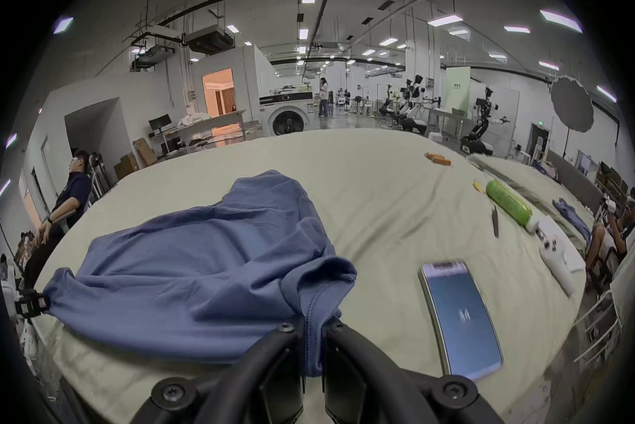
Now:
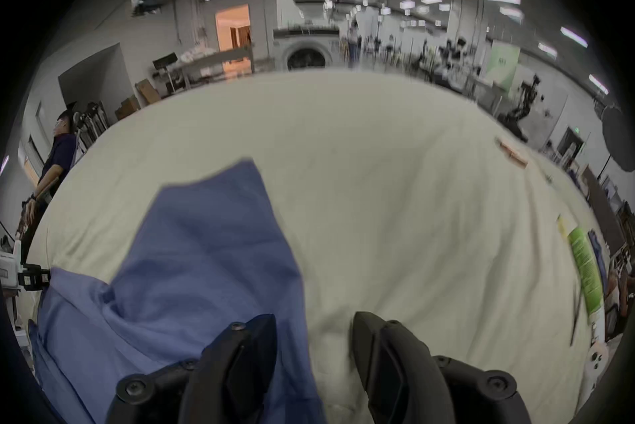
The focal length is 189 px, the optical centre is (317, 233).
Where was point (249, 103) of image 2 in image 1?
[268, 164]
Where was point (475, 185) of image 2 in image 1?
[381, 184]
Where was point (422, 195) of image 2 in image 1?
[351, 190]
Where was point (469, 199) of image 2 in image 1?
[375, 189]
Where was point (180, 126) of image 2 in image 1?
[225, 175]
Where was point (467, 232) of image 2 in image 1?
[371, 197]
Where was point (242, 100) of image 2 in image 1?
[262, 163]
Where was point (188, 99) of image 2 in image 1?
[215, 159]
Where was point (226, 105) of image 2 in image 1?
[253, 165]
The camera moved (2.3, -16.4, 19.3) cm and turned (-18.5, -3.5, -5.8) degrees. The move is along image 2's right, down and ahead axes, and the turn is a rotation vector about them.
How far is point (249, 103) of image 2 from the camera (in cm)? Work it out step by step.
In image 1: (268, 164)
Lens distortion: too large to triangulate
Depth by eye ≈ 25.1 cm
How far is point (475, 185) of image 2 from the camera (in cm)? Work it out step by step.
In image 1: (381, 184)
Lens distortion: too large to triangulate
Depth by eye ≈ 14.1 cm
